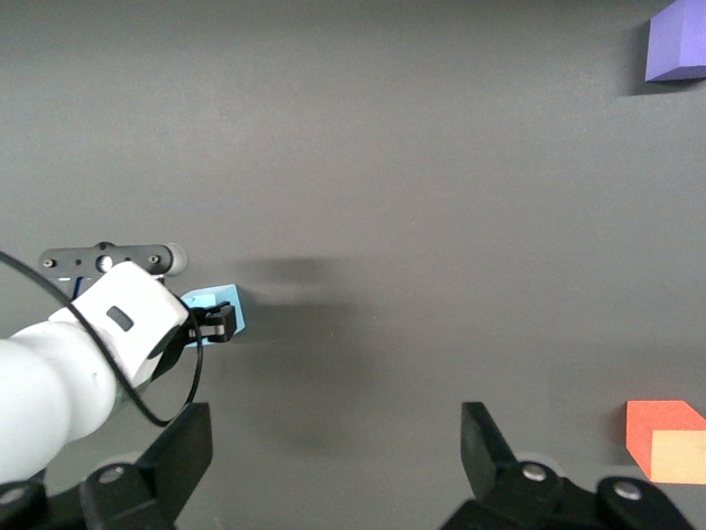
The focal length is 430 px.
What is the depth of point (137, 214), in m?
0.551
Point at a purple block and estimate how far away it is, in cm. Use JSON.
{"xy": [677, 30], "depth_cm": 38.0}
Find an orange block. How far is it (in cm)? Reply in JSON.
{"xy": [665, 444], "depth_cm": 44.3}
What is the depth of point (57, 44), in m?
0.526
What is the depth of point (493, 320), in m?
0.506
